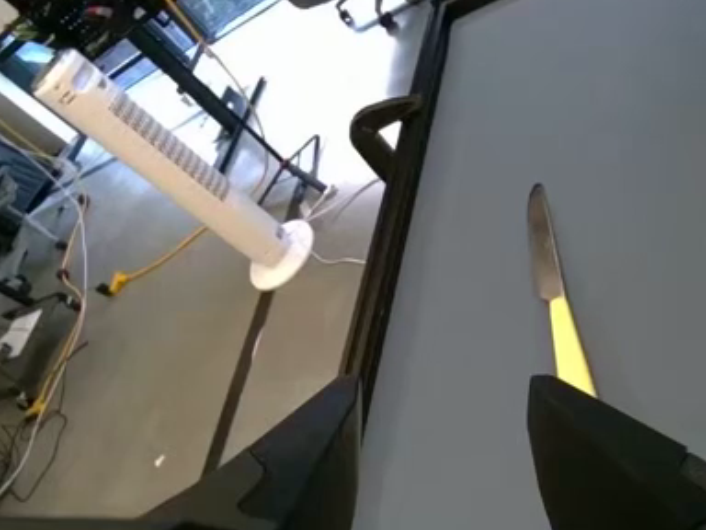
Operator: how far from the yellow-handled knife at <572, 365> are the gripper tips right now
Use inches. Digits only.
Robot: 9
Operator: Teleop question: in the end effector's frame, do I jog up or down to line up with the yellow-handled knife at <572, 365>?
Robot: down
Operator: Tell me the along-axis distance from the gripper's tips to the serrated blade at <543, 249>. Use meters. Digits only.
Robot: 0.28
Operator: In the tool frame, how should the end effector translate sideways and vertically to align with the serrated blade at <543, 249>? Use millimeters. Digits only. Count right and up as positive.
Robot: (+89, -49)
